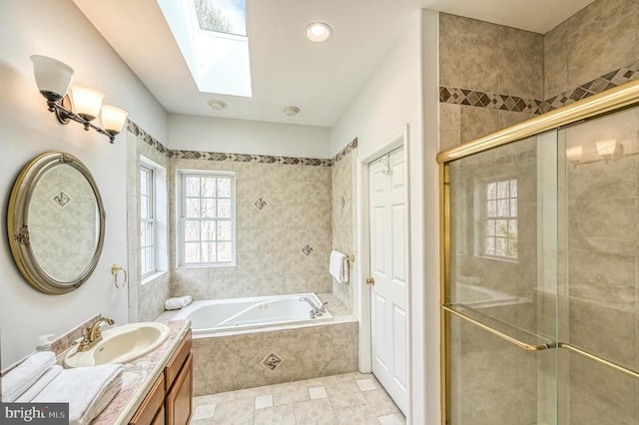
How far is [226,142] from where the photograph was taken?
3279 millimetres

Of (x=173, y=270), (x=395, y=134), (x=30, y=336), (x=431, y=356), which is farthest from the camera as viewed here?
(x=173, y=270)

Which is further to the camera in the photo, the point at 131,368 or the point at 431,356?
the point at 431,356

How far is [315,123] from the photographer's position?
342 centimetres

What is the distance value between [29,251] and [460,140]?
229 cm

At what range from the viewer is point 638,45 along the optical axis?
1350mm

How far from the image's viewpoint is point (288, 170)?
11.3 ft

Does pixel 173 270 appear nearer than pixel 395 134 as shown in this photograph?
No

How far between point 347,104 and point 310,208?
4.37 feet

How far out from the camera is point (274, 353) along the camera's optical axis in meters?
2.43

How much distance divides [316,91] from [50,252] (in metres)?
2.23

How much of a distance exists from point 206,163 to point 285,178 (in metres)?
0.95

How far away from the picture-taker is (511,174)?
4.64ft

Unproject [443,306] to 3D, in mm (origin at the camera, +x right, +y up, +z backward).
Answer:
(731, -555, -1597)

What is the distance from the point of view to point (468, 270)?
1.58 metres

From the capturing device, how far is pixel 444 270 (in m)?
1.59

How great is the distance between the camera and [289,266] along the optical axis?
343cm

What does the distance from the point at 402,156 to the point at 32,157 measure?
6.90 ft

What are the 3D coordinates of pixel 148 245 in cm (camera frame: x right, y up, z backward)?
(-180, -35, -285)

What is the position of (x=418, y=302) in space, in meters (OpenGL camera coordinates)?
(0.60, -0.54, -1.63)

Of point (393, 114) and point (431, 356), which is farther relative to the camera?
point (393, 114)

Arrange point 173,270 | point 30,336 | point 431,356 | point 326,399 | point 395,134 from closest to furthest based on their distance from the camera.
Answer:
point 30,336 → point 431,356 → point 395,134 → point 326,399 → point 173,270

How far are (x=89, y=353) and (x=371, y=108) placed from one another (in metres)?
2.42
